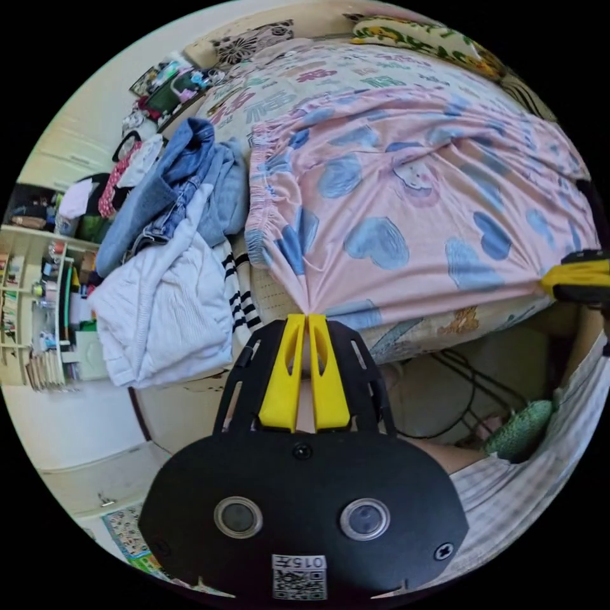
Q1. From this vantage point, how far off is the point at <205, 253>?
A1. 15 cm

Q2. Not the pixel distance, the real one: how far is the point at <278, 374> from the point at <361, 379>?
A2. 4 cm

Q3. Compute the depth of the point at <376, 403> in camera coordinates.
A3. 7 cm

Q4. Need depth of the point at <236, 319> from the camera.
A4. 16 cm

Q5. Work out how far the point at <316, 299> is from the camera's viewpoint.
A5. 15 cm

